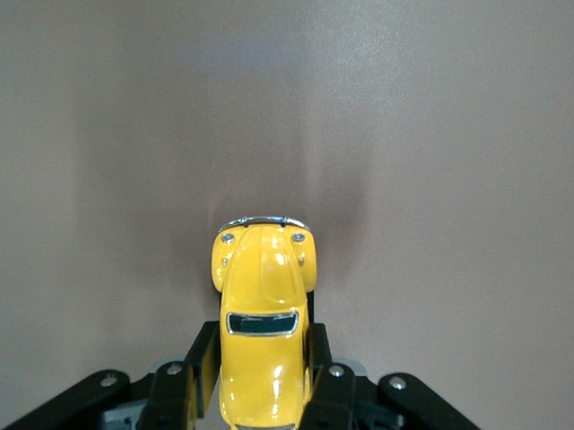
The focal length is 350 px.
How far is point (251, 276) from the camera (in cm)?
14.0
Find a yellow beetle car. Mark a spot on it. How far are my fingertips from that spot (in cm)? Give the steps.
Where the fingertips would meet: pixel (266, 342), depth ~ 16.4 cm
Yellow beetle car: pixel (264, 263), depth ~ 14.0 cm
Ahead = object depth - fingertip depth = 14.0 - 16.4 = -2.4 cm
Right of the fingertips ~ 0.1 cm
Down from the fingertips ~ -4.1 cm
Straight-line distance = sqrt(ahead**2 + right**2 + down**2) = sqrt((-2.4)**2 + 0.1**2 + (-4.1)**2) = 4.8 cm
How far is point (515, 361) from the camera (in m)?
0.174
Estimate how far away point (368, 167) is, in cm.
16.2
